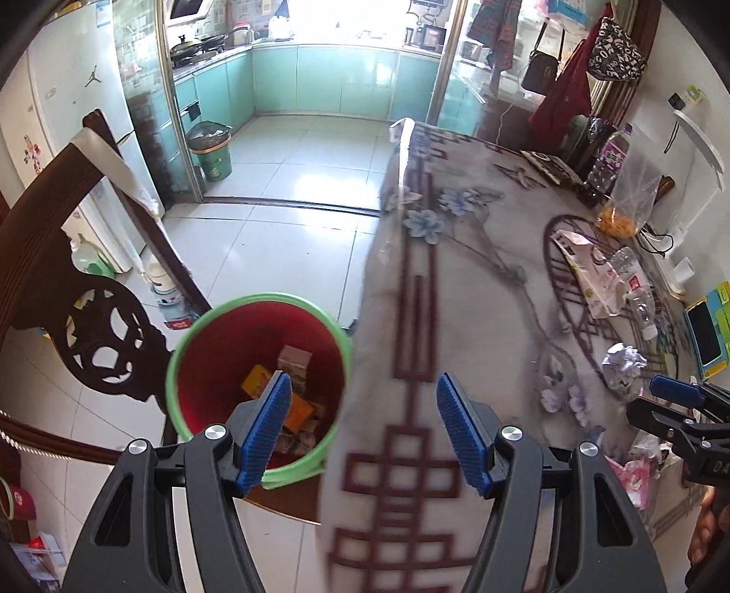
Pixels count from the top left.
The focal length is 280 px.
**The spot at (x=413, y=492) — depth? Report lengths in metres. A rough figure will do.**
0.19 metres

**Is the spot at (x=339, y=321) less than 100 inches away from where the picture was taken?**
yes

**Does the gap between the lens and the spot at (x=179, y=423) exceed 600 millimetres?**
no

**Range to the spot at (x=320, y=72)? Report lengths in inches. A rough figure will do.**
72 inches

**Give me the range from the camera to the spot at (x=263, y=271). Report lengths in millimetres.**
1206 millimetres

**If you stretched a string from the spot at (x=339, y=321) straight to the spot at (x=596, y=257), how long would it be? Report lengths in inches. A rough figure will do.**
36 inches

